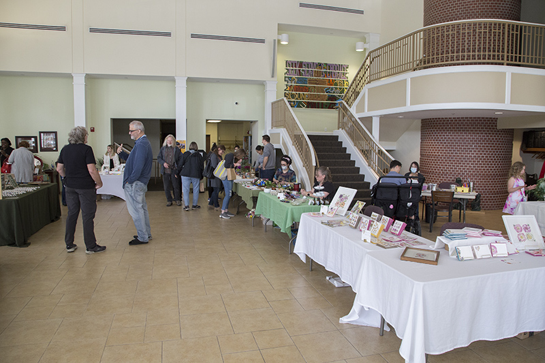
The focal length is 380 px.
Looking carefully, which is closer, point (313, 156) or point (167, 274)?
point (167, 274)

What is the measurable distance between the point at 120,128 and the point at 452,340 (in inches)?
634

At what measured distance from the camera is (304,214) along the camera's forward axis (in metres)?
5.11

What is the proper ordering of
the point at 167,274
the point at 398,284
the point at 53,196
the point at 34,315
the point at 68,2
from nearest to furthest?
the point at 398,284 < the point at 34,315 < the point at 167,274 < the point at 53,196 < the point at 68,2

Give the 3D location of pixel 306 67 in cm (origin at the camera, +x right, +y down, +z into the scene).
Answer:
(124, -411, 1378)

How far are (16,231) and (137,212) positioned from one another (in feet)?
5.91

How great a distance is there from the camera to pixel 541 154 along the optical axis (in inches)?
448

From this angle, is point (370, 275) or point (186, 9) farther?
point (186, 9)

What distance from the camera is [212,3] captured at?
39.5 feet

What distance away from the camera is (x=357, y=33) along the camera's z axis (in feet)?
43.8

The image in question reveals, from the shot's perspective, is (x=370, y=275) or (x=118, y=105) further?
(x=118, y=105)

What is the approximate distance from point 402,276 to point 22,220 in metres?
5.76

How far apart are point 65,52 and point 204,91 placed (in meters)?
4.21

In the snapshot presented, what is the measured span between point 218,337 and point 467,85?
24.5 feet

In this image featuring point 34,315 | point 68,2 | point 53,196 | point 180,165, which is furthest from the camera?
point 68,2

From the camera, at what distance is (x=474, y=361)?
117 inches

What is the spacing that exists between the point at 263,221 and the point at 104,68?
7.48 m

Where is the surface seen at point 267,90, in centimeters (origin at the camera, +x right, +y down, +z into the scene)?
(-17, -302, 1271)

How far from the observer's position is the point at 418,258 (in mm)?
3096

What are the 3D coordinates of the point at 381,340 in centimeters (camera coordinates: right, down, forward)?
(93, 137, 330)

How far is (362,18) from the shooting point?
43.0 ft

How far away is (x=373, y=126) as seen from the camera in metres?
10.5

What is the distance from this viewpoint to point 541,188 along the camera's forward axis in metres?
6.50
